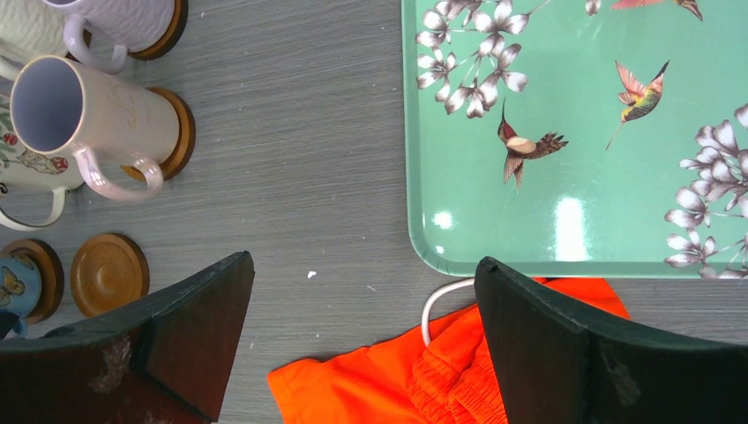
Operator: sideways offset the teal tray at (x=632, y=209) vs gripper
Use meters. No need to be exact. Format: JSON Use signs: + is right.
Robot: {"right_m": 0.23}
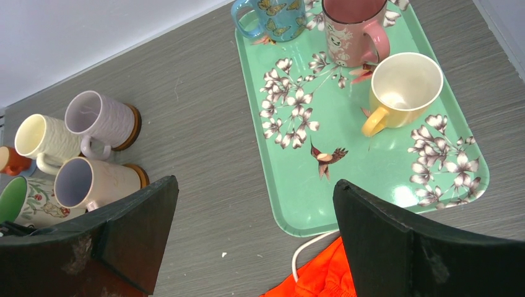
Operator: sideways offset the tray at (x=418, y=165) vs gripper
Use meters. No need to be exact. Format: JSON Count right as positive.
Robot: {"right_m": 0.24}
